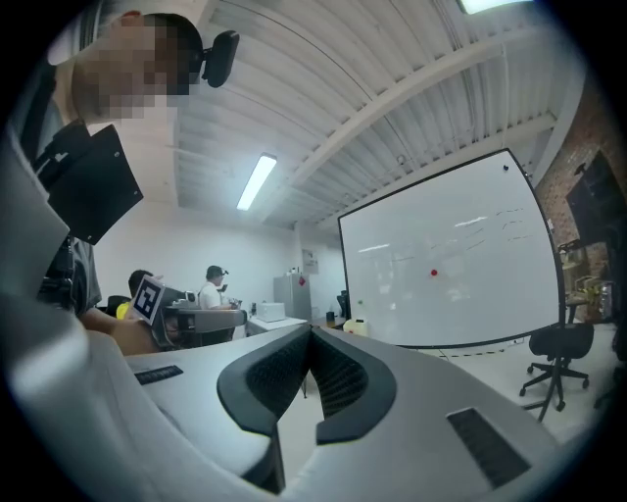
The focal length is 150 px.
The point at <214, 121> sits one hundred forty centimetres from the camera.
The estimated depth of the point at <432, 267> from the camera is seventy-four centimetres.
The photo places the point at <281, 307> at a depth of two hundred sixty centimetres.
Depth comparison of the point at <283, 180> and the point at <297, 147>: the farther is the point at <283, 180>.
